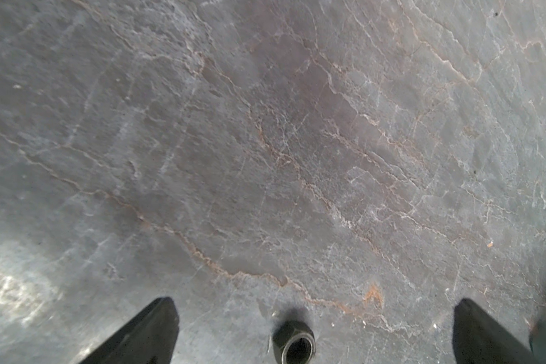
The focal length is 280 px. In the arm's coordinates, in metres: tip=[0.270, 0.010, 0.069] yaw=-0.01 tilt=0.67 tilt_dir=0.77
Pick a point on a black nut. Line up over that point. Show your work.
Black nut: pixel (293, 339)
Where the gripper would land: (250, 258)
Error right in the image: about 0.019 m
Error up in the image: about -0.041 m
Image right, in the arm's axes = (cos(yaw), sin(yaw)) = (cos(-0.01), sin(-0.01)) = (1.000, -0.010)
Image up, in the arm's axes = (-sin(yaw), cos(yaw)) = (0.010, 1.000)
Move = error right * image right + error up * image up = 0.019 * (1.000, -0.010) + (-0.041) * (0.010, 1.000) = (0.019, -0.041) m
Target = tip + move = (0.270, 0.010) + (0.019, -0.041) = (0.289, -0.031) m
Length of the move = sqrt(0.019^2 + (-0.041)^2) = 0.045 m
Lined up before the move (within 0.02 m)? 0.045 >= 0.02, so no
